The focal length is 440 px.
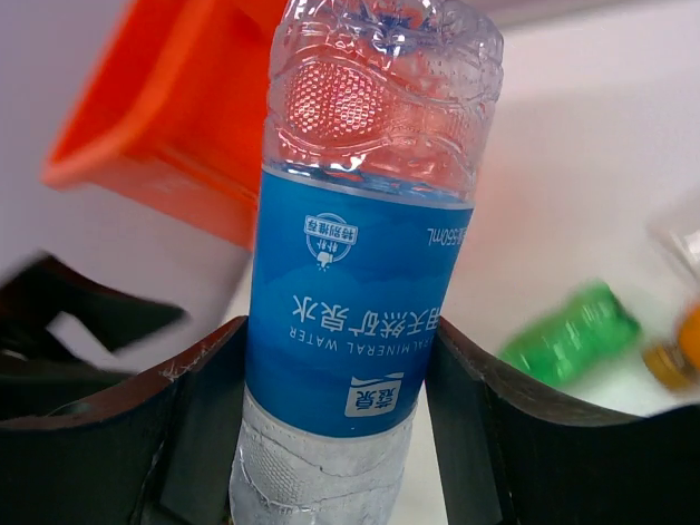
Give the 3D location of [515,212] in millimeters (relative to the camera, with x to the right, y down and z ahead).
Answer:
(188, -57, 499)

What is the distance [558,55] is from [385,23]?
553mm

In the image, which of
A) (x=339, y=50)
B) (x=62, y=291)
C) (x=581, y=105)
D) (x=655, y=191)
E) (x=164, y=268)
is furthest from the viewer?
(x=164, y=268)

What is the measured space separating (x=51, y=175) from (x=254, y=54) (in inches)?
10.42

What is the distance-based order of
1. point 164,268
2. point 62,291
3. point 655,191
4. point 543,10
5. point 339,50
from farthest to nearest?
point 164,268, point 543,10, point 655,191, point 62,291, point 339,50

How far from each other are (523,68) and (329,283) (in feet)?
1.927

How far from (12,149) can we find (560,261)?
2.356 ft

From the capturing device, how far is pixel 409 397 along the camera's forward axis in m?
0.121

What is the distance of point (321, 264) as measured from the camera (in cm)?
9.8

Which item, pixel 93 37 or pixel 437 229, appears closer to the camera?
pixel 437 229

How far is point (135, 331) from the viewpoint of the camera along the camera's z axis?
14.13 inches

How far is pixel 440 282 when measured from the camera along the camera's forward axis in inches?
4.33

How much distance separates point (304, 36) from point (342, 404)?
0.287ft

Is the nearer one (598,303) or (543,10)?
(598,303)

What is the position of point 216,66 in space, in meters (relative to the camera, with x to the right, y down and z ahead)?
(-0.085, -0.126, 0.282)

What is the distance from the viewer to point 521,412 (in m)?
0.066

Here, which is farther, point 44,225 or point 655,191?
point 44,225

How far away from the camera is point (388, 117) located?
0.096 metres

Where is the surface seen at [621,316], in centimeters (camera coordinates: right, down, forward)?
(21.5, 4.2, 34.3)

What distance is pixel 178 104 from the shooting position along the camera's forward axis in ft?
0.873

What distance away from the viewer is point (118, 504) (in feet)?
0.215

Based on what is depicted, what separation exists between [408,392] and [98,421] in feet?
0.255

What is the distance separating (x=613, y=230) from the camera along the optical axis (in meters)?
0.421
